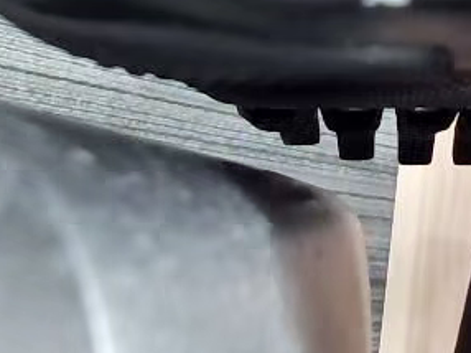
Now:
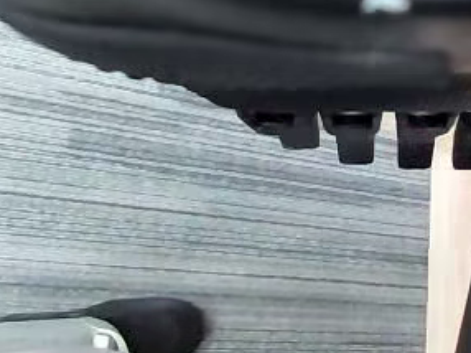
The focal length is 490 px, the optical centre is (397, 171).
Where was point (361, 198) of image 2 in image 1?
hidden
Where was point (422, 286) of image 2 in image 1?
[384, 199]
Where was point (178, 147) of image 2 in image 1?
hidden
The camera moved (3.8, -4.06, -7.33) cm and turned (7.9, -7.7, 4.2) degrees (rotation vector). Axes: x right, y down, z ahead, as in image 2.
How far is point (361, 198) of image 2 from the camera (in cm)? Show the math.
In image 1: hidden, so can't triangulate
Depth: about 66.9 cm
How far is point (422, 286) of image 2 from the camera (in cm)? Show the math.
In image 1: (384, 199)
Lens distortion: small
Corrected for the turn = (384, 199) rotated by (-7.9, 7.7, -4.2) degrees = (455, 267)
Disparity in x = 455 - 422 = 33 px
Pixels from centre = 455 - 397 = 58 px
Depth = (focal length * move right - pixels from centre * move ahead) / disparity = (490 * 3.8 - 58 * (-7.33)) / 33 = (1862 - (-425.14)) / 33 = 2287.14 / 33 = 69.3 cm
